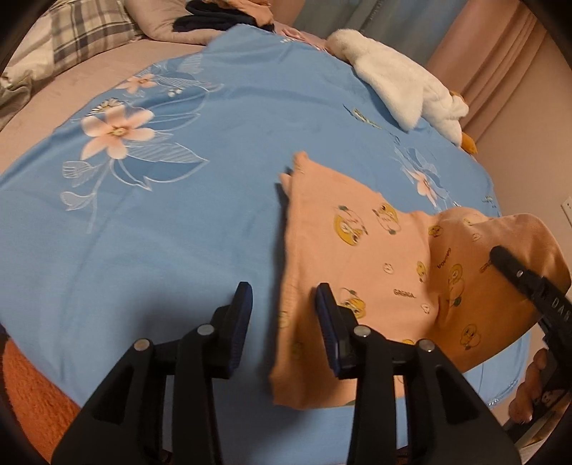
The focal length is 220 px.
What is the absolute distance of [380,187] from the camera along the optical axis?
0.299m

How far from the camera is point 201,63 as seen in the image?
0.342 meters

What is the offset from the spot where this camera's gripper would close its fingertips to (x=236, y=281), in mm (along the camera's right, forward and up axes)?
(-35, 20, 1)

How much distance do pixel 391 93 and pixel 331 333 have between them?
63.1 centimetres

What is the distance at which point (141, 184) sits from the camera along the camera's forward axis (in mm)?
163

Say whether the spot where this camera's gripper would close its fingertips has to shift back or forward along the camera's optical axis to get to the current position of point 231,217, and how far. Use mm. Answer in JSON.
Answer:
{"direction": "forward", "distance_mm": 49}

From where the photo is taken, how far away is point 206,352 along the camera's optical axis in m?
0.068

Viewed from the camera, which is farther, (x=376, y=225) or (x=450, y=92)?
(x=450, y=92)

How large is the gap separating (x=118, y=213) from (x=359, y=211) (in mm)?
217

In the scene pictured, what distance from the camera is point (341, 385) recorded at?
0.104m

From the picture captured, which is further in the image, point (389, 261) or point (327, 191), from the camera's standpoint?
point (327, 191)

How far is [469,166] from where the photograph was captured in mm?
562

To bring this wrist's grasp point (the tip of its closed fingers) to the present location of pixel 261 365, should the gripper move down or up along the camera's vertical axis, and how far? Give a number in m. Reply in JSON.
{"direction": "down", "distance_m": 0.050}

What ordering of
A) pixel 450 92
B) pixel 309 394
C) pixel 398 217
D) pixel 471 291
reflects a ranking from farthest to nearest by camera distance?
1. pixel 450 92
2. pixel 398 217
3. pixel 471 291
4. pixel 309 394

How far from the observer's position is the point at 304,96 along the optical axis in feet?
1.190

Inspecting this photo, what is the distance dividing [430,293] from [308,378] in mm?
143

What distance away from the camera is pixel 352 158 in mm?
313

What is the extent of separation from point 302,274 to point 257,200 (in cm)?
9.1

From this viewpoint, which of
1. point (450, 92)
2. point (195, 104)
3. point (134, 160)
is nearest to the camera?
point (134, 160)

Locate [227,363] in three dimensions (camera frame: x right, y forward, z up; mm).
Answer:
(-21, 65, -45)

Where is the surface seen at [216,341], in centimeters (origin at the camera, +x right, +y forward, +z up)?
(-2.7, 7.4, -4.1)

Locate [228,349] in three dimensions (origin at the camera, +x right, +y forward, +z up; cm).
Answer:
(-2.1, 7.1, -4.2)

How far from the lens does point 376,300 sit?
0.495ft

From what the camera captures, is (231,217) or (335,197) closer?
(231,217)

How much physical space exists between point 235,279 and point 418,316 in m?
0.152

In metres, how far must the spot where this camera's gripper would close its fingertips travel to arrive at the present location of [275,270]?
0.038

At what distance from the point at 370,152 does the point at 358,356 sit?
366 millimetres
